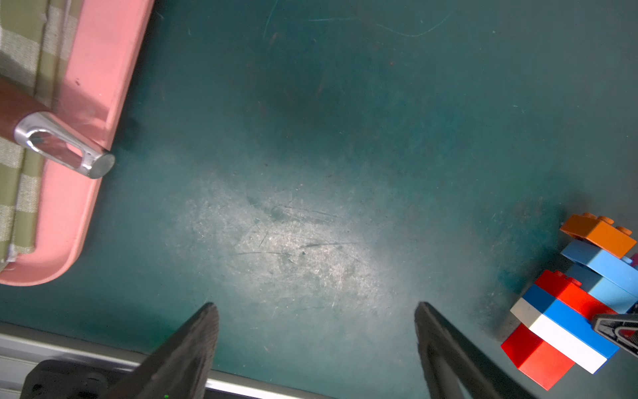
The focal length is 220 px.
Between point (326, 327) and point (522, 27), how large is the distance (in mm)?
287

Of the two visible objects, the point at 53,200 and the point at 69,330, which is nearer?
the point at 53,200

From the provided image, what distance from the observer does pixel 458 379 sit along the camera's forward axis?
0.070 meters

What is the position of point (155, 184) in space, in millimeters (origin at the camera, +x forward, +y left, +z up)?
(160, 116, 7)

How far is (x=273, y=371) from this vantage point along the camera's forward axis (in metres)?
0.214

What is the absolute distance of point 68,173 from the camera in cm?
14.2

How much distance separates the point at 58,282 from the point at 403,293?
0.283 m

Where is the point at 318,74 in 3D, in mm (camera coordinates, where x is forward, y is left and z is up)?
(160, -1, 81)

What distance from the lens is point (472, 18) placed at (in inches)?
6.58

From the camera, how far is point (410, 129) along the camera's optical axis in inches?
7.08

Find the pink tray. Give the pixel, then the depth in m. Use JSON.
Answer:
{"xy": [97, 68], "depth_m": 0.134}

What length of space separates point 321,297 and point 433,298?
11.5 cm

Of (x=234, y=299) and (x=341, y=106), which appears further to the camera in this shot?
(x=234, y=299)

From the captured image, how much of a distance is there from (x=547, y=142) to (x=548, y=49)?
2.85 inches

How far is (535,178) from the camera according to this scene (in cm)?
20.9

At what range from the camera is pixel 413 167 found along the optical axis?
0.615 feet

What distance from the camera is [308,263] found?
7.60 inches
